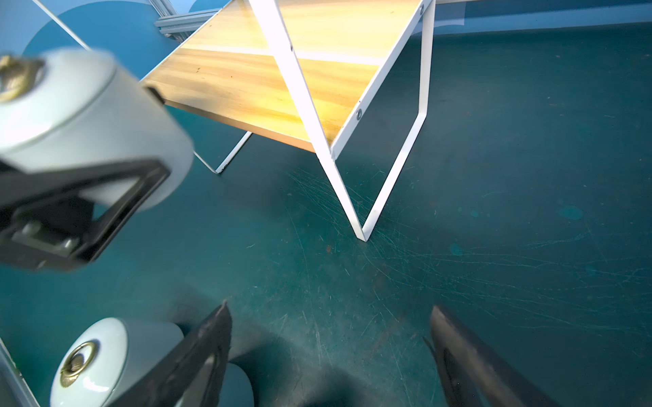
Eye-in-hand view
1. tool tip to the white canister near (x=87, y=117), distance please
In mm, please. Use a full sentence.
From the fingertips, the distance to the white canister near (x=87, y=117) comes to 156 mm.
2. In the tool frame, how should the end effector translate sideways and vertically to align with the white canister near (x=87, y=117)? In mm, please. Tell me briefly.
Shift 127 mm to the left and 68 mm up.
